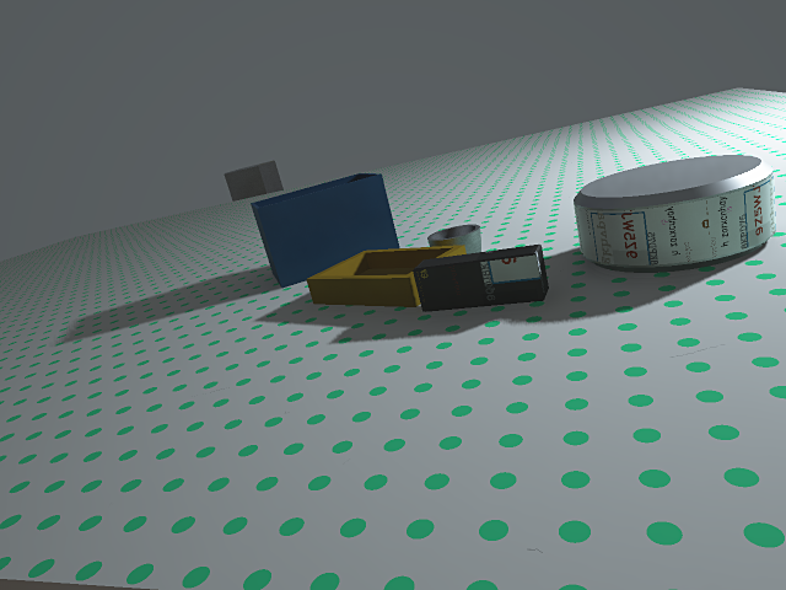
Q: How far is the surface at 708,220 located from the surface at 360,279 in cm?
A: 16.4cm
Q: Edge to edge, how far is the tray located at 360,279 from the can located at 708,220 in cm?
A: 6.1cm
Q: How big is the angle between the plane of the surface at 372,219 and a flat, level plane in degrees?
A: 90°
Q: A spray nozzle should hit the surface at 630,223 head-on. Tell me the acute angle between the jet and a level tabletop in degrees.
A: 0°
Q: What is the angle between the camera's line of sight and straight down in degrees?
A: 73°
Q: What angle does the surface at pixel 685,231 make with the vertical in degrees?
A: 0°
